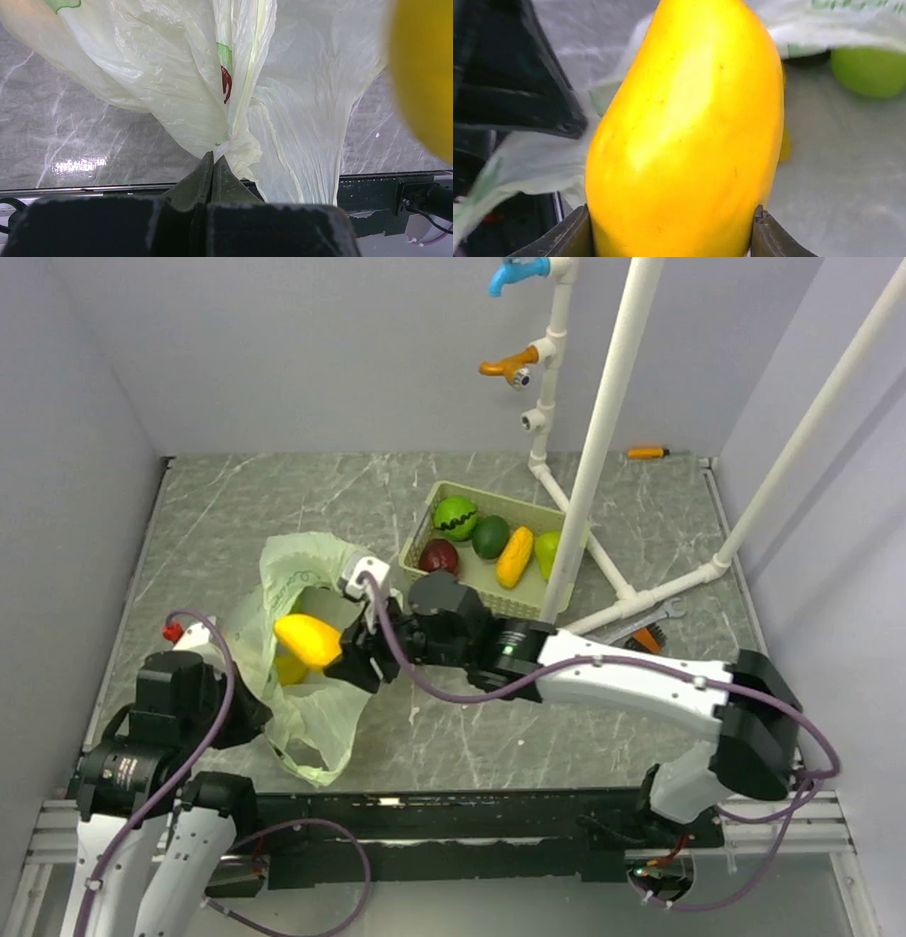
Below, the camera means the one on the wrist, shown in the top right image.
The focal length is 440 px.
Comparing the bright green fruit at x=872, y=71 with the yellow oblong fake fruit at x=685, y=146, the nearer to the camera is the yellow oblong fake fruit.
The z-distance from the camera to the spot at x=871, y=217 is 14.0 in.
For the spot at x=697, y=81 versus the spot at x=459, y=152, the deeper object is the spot at x=459, y=152.
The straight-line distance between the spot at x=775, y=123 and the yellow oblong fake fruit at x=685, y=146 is 1.5 in.
